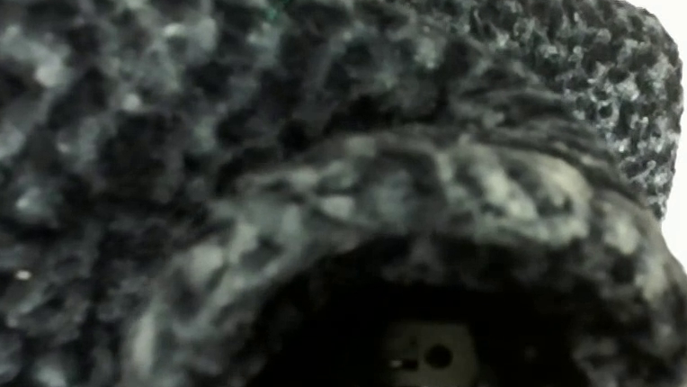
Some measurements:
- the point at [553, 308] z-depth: 11.6 centimetres.
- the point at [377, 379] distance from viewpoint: 11.1 centimetres.
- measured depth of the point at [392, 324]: 11.5 centimetres.
